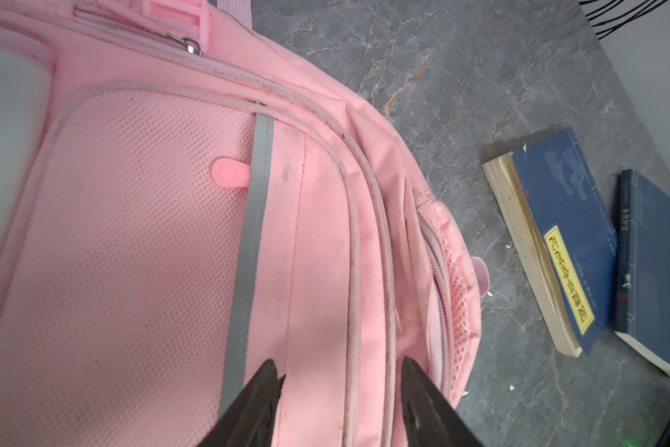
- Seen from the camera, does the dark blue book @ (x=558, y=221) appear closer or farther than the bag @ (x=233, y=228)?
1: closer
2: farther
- 2
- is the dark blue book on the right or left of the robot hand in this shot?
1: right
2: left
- 1
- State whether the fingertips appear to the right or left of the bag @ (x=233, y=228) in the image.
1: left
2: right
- 2
